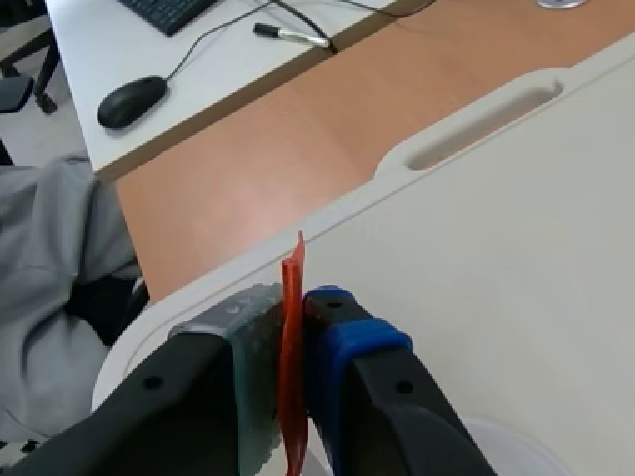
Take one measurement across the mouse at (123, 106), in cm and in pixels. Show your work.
Physical span ≈ 10.6 cm
Opposite edges: (99, 122), (164, 79)
Span in pixels = sqrt((164 - 99)^2 + (122 - 79)^2) = 78 px
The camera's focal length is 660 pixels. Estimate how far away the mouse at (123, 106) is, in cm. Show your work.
Depth = focal length * physical span / span in pixels = 660 * 10.6 / 78 = 89.7 cm
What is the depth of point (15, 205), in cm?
102.3
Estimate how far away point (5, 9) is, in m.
2.14
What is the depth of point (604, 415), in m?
0.27
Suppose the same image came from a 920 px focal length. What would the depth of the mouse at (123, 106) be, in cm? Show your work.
Depth = focal length * physical span / span in pixels = 920 * 10.6 / 78 = 125.0 cm
